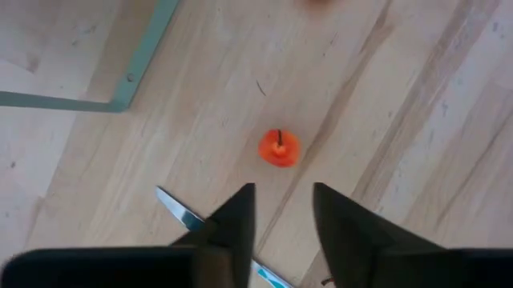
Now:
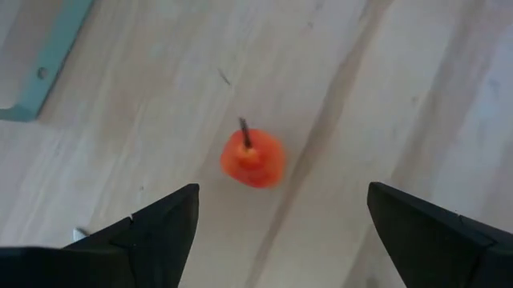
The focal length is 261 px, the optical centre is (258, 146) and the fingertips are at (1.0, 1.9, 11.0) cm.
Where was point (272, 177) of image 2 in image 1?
[290, 162]
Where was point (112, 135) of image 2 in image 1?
[181, 123]
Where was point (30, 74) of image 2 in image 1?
[122, 77]
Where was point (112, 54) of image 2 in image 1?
[182, 65]
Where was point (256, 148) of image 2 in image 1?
[284, 145]
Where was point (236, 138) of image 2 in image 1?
[271, 138]
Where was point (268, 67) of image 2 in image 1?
[292, 84]
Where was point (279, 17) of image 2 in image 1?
[303, 47]
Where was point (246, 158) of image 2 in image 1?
[278, 150]
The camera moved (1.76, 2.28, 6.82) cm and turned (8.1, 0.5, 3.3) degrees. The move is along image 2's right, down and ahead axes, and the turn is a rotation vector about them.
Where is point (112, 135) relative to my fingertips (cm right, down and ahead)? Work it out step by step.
Match in image 1: (181, 123)
Lens distortion: small
With the camera's turn undone = (181, 123) rotated by (-8.1, -0.5, -3.3) degrees = (178, 164)
Disparity in x = 178 − 112 = 66 px
Pixels from centre = 178 − 258 = -80 px
Depth = (focal length × move right − pixels from centre × move ahead) ÷ disparity = (261 × 1.76 − (-80) × 6.82) ÷ 66 = (459.36 − (-545.6)) ÷ 66 = 1004.96 ÷ 66 = 15.2 cm
Right of the camera = (x − centre x) × depth ÷ focal length = (112 − 258) × 15.2 ÷ 261 = -8.5 cm
Down from the camera = (y − centre y) × depth ÷ focal length = (135 − 146) × 15.2 ÷ 261 = -0.6 cm
From the fingertips = (right, down, depth) − fingertips = (-8.5, -0.6, 15.2) − (1.0, 1.9, 11.0) = (-9.5, -2.5, 4.2) cm
Would the fingertips close on that exact spot? no
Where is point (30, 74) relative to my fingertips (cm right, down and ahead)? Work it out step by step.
Match in image 1: (122, 77)
Lens distortion: small
With the camera's turn undone = (122, 77) rotated by (-8.1, -0.5, -3.3) degrees = (120, 123)
Disparity in x = 120 − 30 = 90 px
Pixels from centre = 120 − 258 = -138 px
Depth = (focal length × move right − pixels from centre × move ahead) ÷ disparity = (261 × 1.76 − (-138) × 6.82) ÷ 90 = (459.36 − (-941.16)) ÷ 90 = 1400.52 ÷ 90 = 15.6 cm
Right of the camera ≈ -13.9 cm
Down from the camera ≈ -4.4 cm
From the fingertips = (right, down, depth) − fingertips = (-13.9, -4.4, 15.6) − (1.0, 1.9, 11.0) = (-14.9, -6.3, 4.6) cm
Would the fingertips close on that exact spot? no
